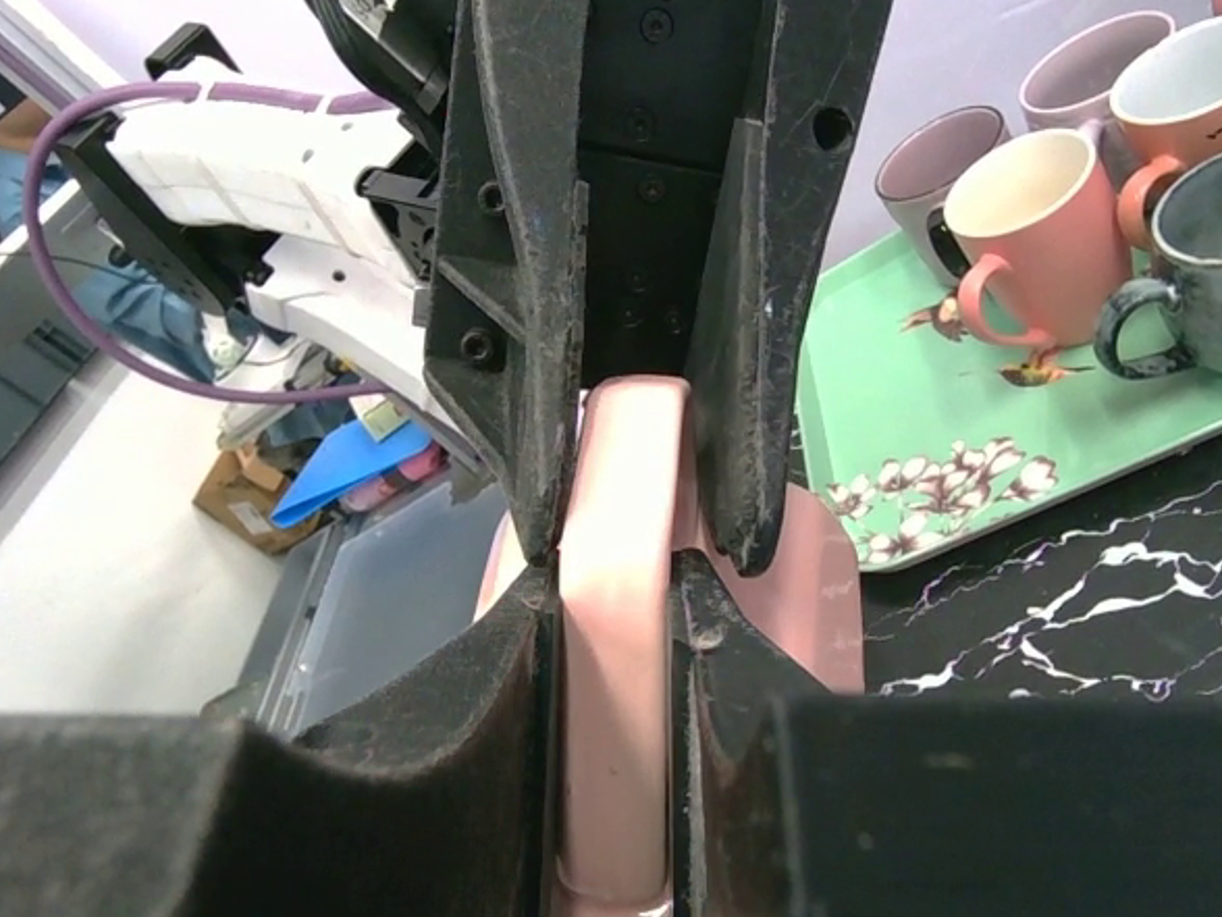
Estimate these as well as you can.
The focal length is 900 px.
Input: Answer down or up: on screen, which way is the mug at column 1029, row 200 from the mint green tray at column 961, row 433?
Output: Up.
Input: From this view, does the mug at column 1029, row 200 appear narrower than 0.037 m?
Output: No.
